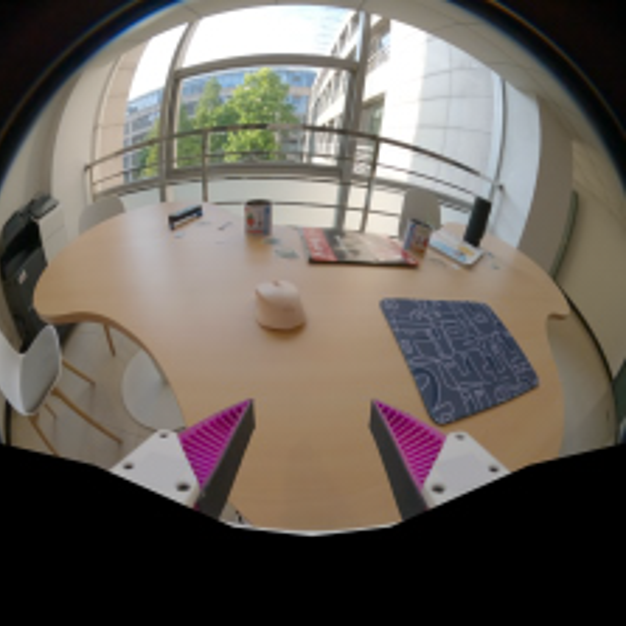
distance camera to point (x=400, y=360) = 32.8 centimeters
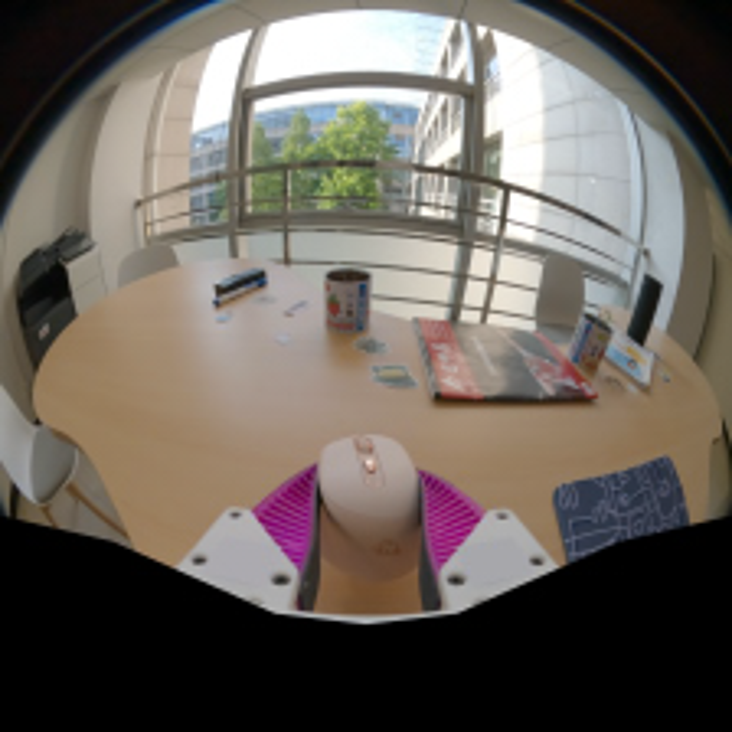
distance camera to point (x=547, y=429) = 28.9 centimeters
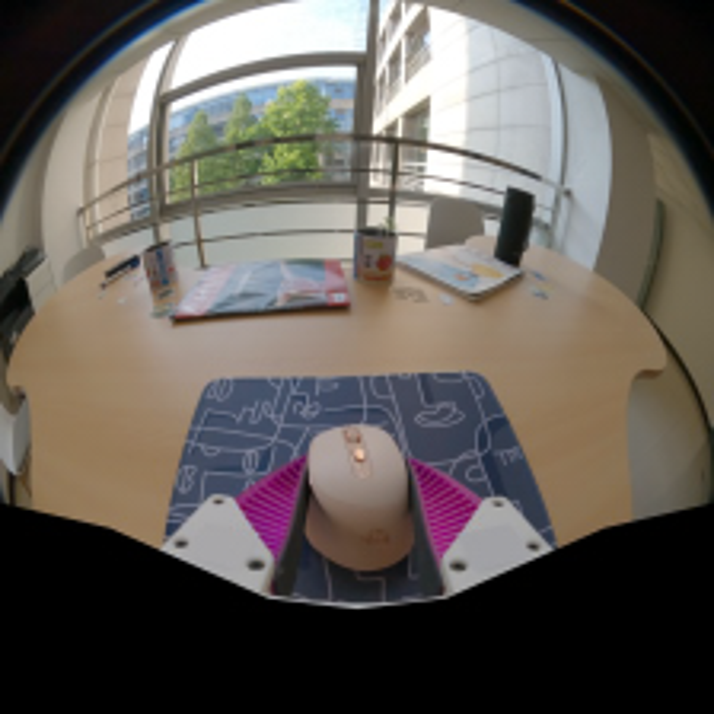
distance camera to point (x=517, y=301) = 45.8 centimeters
